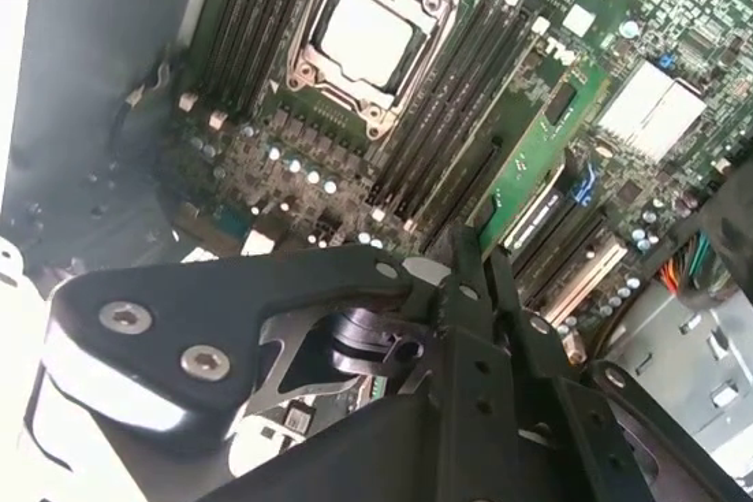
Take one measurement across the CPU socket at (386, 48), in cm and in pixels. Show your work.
True span ≈ 7.7 cm
Endpoints: (304, 19), (433, 65)
Span in the image = √((433 - 304)² + (65 - 19)²) = 137 px
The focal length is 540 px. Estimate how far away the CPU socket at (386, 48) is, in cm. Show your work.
Depth = focal length × true span / span in the image = 540 × 7.7 / 137 = 30.4 cm
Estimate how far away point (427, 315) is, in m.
0.124
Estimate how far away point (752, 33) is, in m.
0.285
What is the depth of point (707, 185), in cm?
32.2
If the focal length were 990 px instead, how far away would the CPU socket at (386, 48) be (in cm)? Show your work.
Depth = focal length × true span / span in the image = 990 × 7.7 / 137 = 55.6 cm
